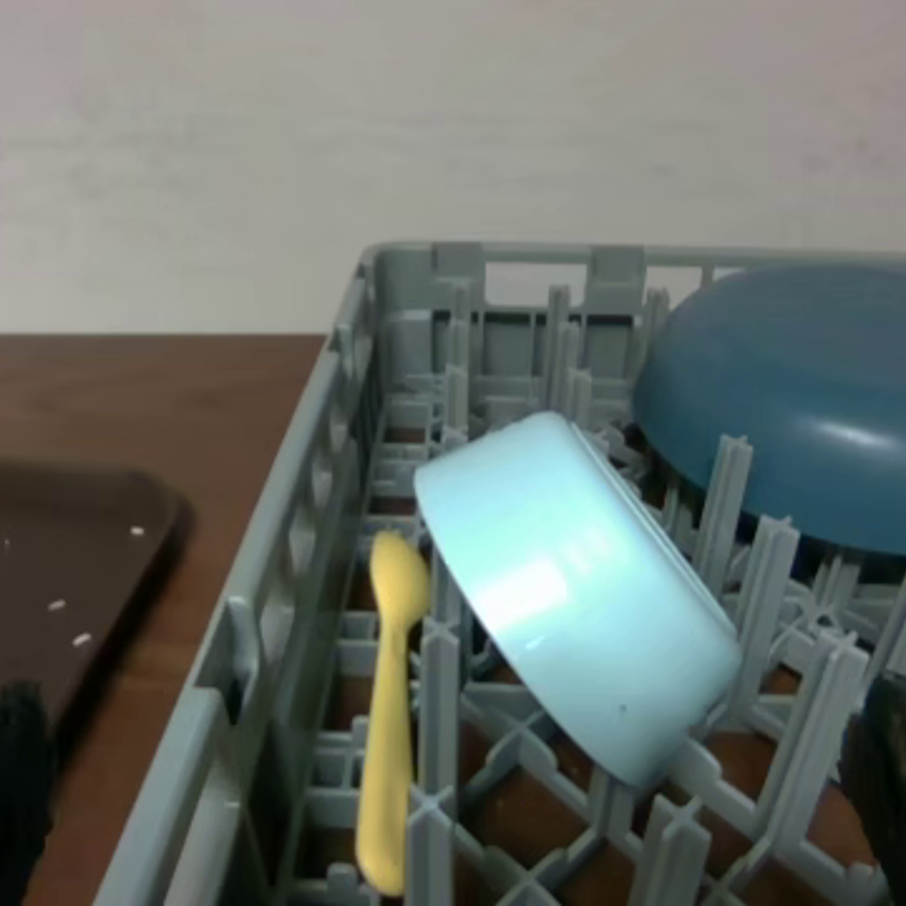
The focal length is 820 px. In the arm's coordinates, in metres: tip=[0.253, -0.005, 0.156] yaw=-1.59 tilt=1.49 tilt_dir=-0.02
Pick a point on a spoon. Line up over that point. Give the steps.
Spoon: pixel (398, 567)
Going straight down, the gripper lands: below the image
Error right in the image ~ -0.020 m
Error up in the image ~ 0.196 m
Image right, in the arm's axes = (cos(yaw), sin(yaw)) = (cos(-1.59), sin(-1.59)) = (-0.019, -1.000)
Image up, in the arm's axes = (-sin(yaw), cos(yaw)) = (1.000, -0.019)
Move = error right * image right + error up * image up = -0.020 * (-0.019, -1.000) + 0.196 * (1.000, -0.019) = (0.196, 0.016) m
Goal = tip + move = (0.253, -0.005) + (0.196, 0.016) = (0.449, 0.011) m
Length of the move = sqrt(0.196**2 + 0.016**2) = 0.197 m
Lined up before moving (within 0.02 m)? 0.197 >= 0.02, so no
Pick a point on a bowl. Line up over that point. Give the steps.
Bowl: pixel (605, 620)
Going straight down, the gripper lands: below the image
Error right in the image ~ 0.040 m
Error up in the image ~ 0.094 m
Image right, in the arm's axes = (cos(yaw), sin(yaw)) = (cos(-1.59), sin(-1.59)) = (-0.019, -1.000)
Image up, in the arm's axes = (-sin(yaw), cos(yaw)) = (1.000, -0.019)
Move = error right * image right + error up * image up = 0.040 * (-0.019, -1.000) + 0.094 * (1.000, -0.019) = (0.093, -0.042) m
Goal = tip + move = (0.253, -0.005) + (0.093, -0.042) = (0.346, -0.047) m
Length of the move = sqrt(0.093**2 + (-0.042)**2) = 0.102 m
Lined up before moving (within 0.02 m)? 0.102 >= 0.02, so no
